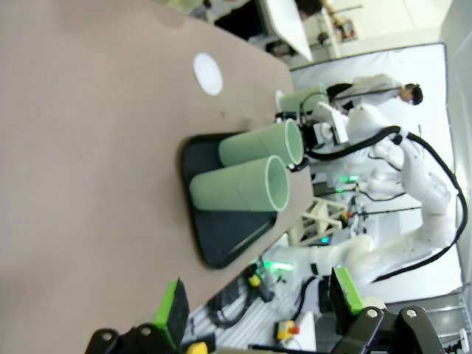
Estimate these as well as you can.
object width the mint-green cup seen at (254,186) - 73 millimeters.
the mint-green cup seen at (254,186) measured length - 170 millimeters.
